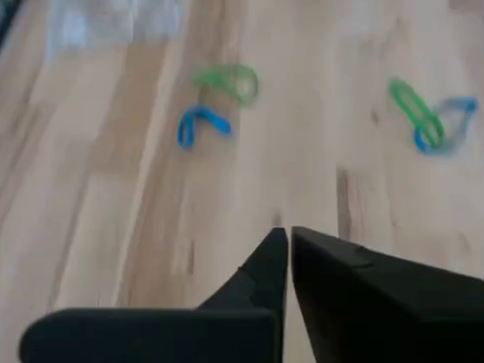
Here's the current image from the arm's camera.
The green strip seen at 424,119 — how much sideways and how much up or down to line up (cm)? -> right: 14.6 centimeters, up: 0.4 centimeters
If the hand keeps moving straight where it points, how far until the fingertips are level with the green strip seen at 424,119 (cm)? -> 21.3 centimeters
